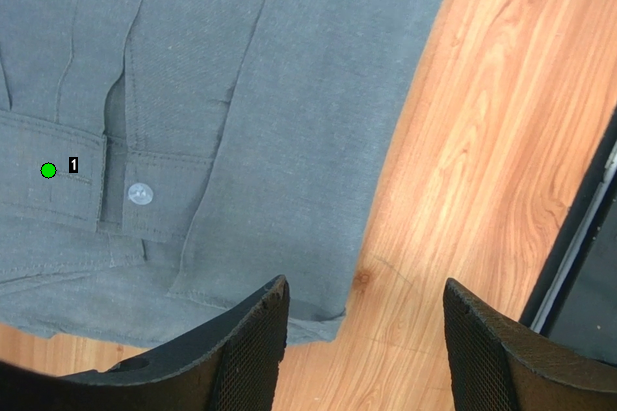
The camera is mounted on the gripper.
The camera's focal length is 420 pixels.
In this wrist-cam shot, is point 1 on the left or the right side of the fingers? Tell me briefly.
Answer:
Aligning the TCP with point 1 requires a shift to the left.
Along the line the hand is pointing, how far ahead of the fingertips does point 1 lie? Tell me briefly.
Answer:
Looking down the gripper's axis, the fingertips are behind point 1 by 3 inches.
